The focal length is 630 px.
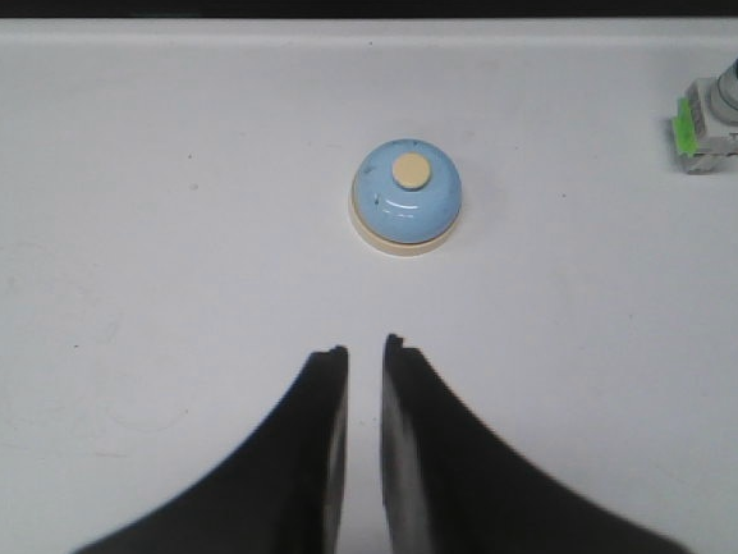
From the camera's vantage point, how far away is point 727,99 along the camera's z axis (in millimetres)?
315

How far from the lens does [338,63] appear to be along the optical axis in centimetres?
38.6

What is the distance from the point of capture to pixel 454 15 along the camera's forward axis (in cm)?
40.1

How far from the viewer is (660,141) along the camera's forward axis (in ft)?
1.24

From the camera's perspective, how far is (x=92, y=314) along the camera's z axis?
1.082 feet

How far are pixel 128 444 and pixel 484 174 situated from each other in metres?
0.24

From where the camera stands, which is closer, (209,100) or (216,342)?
(216,342)

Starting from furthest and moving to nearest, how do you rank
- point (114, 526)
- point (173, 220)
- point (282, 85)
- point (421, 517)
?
point (282, 85), point (173, 220), point (114, 526), point (421, 517)

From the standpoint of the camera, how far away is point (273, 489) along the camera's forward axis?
7.1 centimetres

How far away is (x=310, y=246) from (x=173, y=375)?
0.321ft

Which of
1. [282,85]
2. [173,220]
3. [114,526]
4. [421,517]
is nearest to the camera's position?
[421,517]

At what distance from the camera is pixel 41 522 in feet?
0.98

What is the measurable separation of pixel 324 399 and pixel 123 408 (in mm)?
253

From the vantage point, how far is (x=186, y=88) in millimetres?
375

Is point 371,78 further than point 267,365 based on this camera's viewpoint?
Yes

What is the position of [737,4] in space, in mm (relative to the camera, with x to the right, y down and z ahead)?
(241, -178, 407)

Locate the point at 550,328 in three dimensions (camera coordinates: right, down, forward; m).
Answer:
(0.097, 0.027, 0.339)

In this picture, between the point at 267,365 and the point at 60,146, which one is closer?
the point at 267,365

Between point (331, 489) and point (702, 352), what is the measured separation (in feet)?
1.00

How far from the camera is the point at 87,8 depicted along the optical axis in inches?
15.25

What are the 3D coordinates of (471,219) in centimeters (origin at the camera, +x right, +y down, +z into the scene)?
(5.8, -3.3, 35.7)

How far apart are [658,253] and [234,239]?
0.24 m

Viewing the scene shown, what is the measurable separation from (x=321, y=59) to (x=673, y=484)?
1.000 feet
